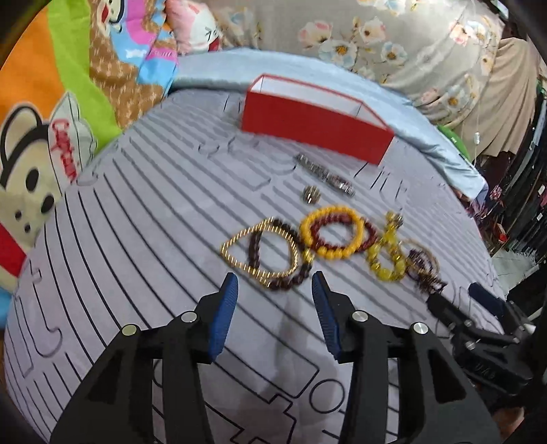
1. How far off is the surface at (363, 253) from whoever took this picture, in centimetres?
18.5 cm
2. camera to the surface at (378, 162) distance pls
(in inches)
12.1 in
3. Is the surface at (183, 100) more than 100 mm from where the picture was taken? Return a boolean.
true
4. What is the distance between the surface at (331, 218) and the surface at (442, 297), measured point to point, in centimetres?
13.0 cm
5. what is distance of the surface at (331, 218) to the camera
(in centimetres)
20.0 cm
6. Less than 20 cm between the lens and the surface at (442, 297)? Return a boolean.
true
